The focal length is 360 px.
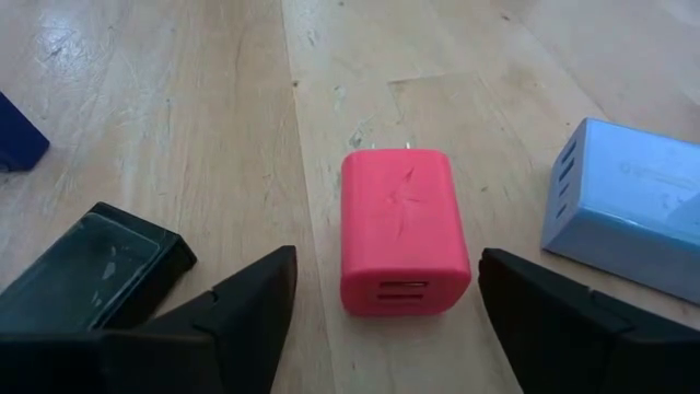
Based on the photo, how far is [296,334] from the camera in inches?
4.05

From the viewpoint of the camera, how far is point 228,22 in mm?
210

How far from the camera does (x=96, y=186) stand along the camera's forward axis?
136mm

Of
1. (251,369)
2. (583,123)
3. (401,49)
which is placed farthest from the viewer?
(401,49)

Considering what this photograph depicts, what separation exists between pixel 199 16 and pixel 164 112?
0.088 m

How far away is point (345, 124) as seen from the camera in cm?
15.7

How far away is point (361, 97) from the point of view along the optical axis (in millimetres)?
167

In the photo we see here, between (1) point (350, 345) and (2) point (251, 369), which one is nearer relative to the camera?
(2) point (251, 369)

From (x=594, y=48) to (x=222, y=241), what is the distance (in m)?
0.216

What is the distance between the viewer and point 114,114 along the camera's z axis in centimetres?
16.1

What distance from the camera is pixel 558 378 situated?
0.070m

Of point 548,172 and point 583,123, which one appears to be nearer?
point 583,123

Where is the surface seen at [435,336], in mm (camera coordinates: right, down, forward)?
(24, 40, 103)

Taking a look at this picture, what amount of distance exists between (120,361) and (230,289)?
3.7 cm

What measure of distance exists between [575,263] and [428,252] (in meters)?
0.067

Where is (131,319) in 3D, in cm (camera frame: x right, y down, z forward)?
(-6.2, 3.3, 9.8)

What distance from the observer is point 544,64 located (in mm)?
185
